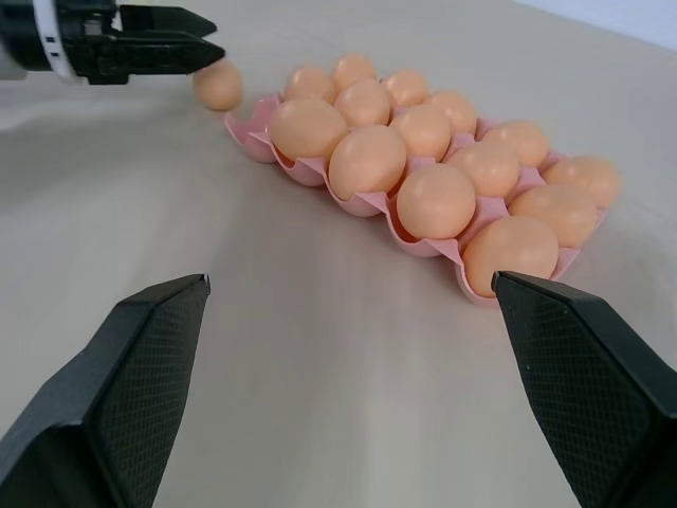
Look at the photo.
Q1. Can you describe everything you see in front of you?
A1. A pink egg tray filled with many light-brown eggs sits on a pale surface. To its left, another black gripper reaches in from the edge of the view, with its tips at a single egg outside the tray. Two dark, textured fingers of my own gripper are open in the foreground.

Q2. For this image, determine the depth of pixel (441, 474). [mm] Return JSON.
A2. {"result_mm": 165}

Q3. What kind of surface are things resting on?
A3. They are on a smooth, plain, light grey surface.

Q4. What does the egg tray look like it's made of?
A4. Thin moulded plastic, by the look of it

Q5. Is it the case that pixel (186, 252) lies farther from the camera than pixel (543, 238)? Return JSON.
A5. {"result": true}

